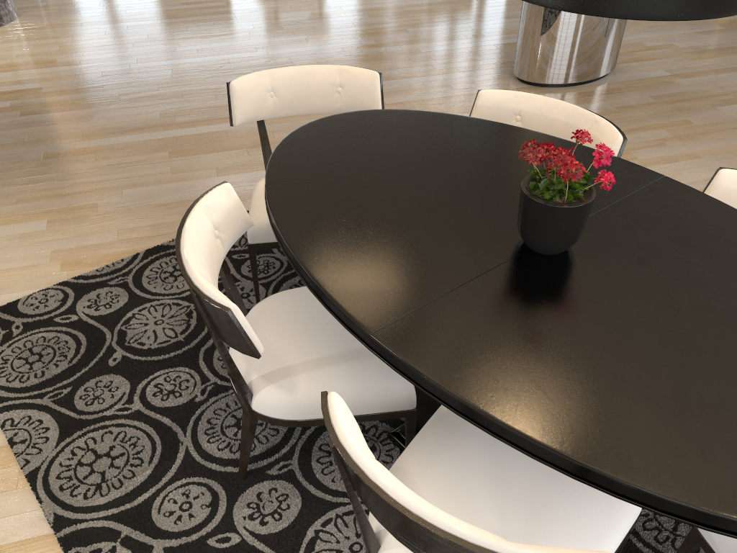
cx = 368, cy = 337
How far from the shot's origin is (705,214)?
1.83 meters

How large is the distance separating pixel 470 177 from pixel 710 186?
76 centimetres

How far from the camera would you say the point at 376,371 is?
72.0 inches

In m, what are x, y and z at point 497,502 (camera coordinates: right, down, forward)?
(0.31, 0.39, 1.50)

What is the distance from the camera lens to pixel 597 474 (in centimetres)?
118

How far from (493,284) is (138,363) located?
4.90 ft

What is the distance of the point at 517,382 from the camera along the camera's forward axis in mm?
1342

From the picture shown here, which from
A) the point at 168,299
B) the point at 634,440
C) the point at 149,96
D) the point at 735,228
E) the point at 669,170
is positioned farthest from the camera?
the point at 149,96

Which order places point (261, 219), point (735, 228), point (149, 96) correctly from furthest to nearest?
1. point (149, 96)
2. point (261, 219)
3. point (735, 228)

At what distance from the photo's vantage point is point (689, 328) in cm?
147

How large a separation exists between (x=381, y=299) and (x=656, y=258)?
75 cm

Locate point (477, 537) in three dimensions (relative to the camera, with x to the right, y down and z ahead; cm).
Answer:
(18, 33, 104)

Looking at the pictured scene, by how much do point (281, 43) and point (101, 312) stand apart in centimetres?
351

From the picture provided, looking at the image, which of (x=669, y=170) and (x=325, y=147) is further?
(x=669, y=170)

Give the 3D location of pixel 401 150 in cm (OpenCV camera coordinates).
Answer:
(11, -63, 214)

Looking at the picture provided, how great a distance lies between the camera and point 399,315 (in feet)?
4.94

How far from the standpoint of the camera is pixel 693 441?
123cm

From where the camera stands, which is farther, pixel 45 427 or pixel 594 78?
pixel 594 78

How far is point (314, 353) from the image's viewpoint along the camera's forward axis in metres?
1.88

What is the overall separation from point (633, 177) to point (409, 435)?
1.07 meters

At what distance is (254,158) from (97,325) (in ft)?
5.19

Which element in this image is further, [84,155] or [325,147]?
[84,155]

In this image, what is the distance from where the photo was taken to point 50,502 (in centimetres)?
199
